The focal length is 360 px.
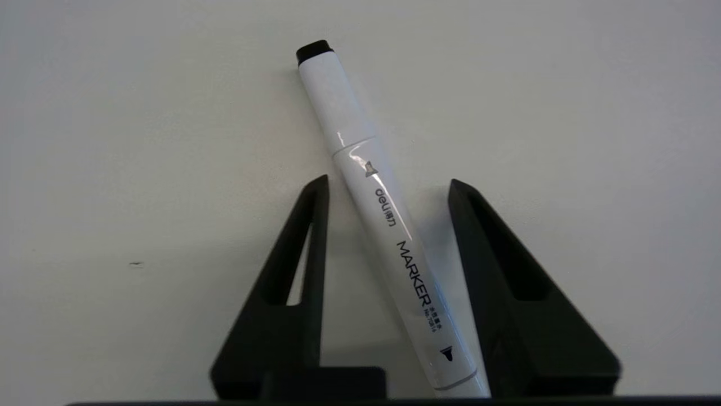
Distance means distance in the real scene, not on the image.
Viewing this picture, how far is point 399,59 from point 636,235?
104 mm

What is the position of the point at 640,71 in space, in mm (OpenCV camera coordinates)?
(101, -50, 133)

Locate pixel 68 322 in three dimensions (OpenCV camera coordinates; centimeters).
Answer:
(-9.4, 3.6, 11.3)

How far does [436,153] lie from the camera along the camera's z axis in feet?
0.41

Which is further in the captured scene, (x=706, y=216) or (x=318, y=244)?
(x=706, y=216)

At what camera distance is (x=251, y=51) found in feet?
0.41

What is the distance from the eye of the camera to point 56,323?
4.46 inches

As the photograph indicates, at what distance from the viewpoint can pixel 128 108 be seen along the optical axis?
12.2 centimetres

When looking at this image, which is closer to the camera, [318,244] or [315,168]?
[318,244]

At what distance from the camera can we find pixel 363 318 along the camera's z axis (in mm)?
118

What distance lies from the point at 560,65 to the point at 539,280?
87 mm

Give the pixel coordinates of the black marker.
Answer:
(382,217)

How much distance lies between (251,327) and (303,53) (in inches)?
3.33

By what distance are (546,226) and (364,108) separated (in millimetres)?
75

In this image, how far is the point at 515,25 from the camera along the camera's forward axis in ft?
0.43

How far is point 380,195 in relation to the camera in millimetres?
111

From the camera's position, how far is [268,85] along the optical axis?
0.12m
